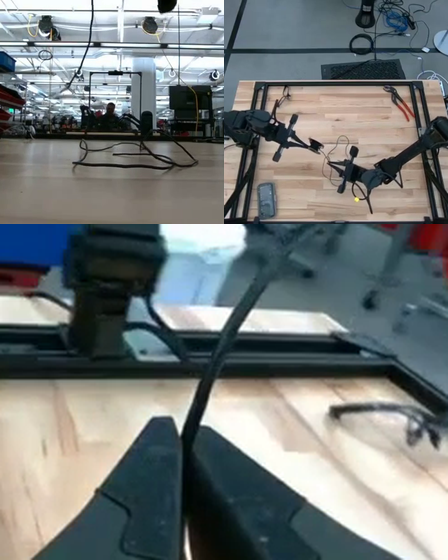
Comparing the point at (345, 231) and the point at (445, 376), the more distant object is the point at (345, 231).
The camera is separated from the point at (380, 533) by 1.5 ft.
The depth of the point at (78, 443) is 1.5 ft.
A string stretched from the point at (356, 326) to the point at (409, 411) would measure 8.8 ft.
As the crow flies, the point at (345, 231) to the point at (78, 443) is 14.0 ft.
